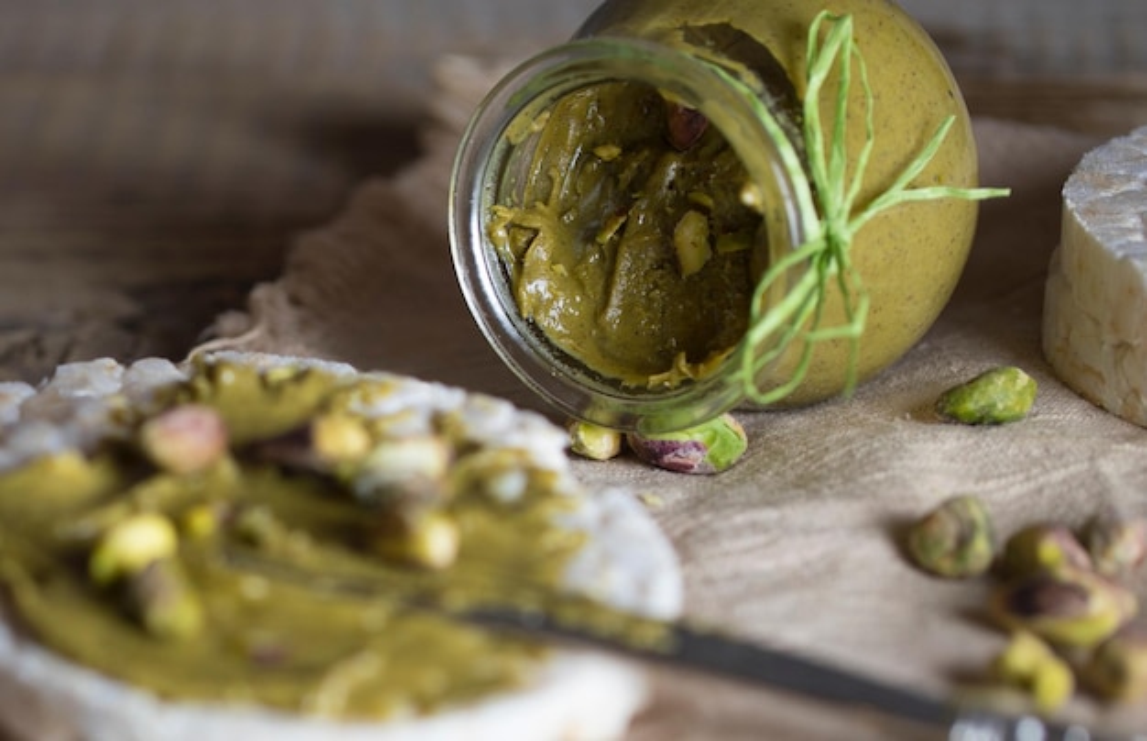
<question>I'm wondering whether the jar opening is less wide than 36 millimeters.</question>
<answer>No</answer>
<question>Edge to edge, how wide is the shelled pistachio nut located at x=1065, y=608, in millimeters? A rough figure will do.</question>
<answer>10 millimeters</answer>
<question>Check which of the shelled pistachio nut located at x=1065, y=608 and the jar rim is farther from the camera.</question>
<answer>The jar rim</answer>
